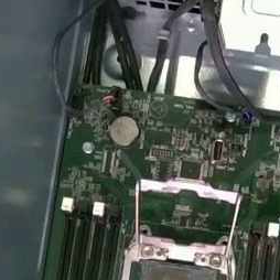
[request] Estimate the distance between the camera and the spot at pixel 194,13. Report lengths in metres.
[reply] 0.322 m.
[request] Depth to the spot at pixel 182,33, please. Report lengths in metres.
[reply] 0.329 m.
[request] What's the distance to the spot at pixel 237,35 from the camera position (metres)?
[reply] 0.226 m.
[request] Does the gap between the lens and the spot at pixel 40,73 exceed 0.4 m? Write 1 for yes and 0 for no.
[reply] 0
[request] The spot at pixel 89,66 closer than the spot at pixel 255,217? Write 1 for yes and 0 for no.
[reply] 0
